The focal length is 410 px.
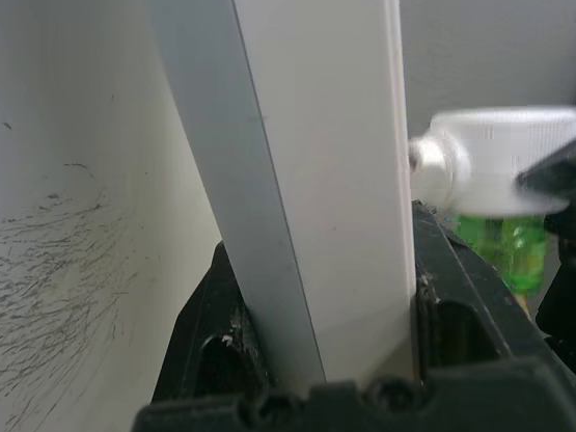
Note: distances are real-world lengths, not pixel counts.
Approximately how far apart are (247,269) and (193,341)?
0.045 feet

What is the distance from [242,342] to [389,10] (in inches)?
2.04

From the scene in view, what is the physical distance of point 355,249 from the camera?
60 millimetres

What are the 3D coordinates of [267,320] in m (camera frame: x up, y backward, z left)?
(-0.017, -0.068, 0.003)

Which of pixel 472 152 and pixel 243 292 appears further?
pixel 472 152

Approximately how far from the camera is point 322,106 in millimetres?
54

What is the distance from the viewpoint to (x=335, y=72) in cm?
5.3

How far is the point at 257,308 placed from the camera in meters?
0.067

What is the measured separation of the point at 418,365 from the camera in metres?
0.069

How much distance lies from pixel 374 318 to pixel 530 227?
142mm

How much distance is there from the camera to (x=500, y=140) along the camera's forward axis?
155 millimetres

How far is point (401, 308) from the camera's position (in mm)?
65

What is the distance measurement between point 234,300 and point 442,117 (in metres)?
0.137

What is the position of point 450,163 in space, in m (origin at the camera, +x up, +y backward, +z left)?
(0.021, -0.163, -0.066)

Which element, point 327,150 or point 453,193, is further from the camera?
point 453,193

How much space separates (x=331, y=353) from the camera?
0.223 ft

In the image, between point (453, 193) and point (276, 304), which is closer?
point (276, 304)

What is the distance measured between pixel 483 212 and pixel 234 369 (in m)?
0.136

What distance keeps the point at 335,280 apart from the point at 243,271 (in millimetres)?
15

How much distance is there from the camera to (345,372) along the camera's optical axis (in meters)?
0.069

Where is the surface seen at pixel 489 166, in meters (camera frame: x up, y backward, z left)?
(0.019, -0.157, -0.079)
